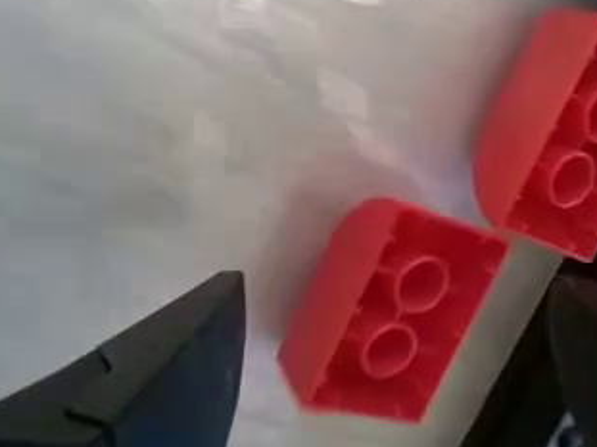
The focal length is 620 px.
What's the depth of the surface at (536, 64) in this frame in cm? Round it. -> 14 cm
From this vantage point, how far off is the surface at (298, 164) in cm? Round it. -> 14 cm
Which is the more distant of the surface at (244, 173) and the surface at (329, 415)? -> the surface at (329, 415)
